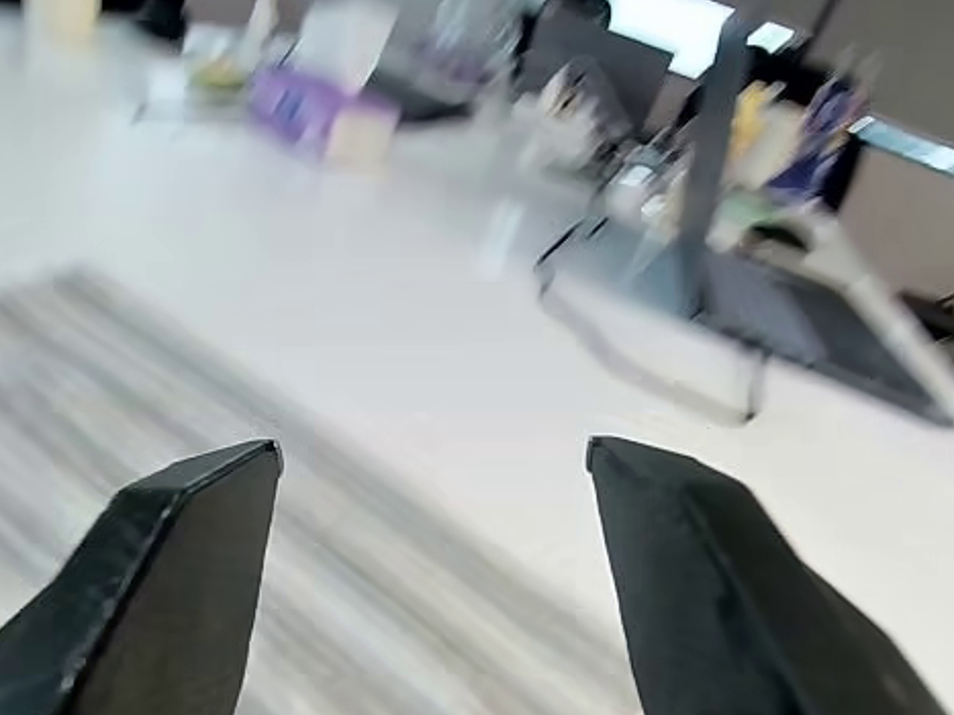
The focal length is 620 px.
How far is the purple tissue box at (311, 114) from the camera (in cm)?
60.3
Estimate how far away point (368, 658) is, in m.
0.200
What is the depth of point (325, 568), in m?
0.222
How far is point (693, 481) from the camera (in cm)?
7.4
